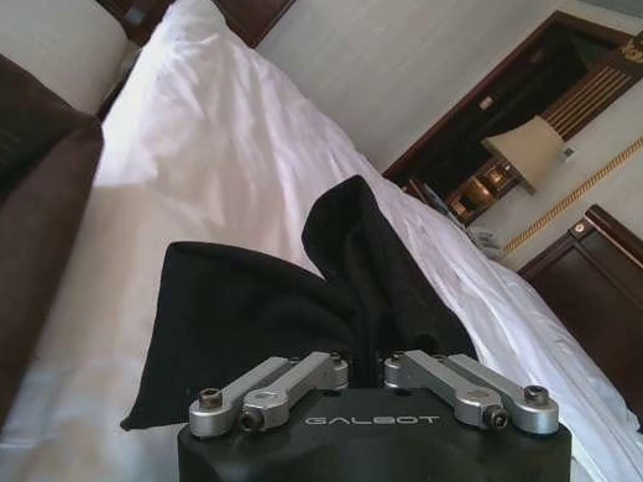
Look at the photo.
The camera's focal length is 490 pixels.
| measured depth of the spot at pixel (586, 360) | 2.0 meters. |
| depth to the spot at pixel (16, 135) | 0.4 meters. |
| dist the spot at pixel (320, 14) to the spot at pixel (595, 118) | 1.9 meters. |
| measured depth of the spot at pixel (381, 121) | 3.9 meters. |
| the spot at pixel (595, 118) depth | 2.8 meters. |
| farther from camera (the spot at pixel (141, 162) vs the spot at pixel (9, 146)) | The spot at pixel (141, 162). |
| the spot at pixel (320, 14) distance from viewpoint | 3.3 meters. |
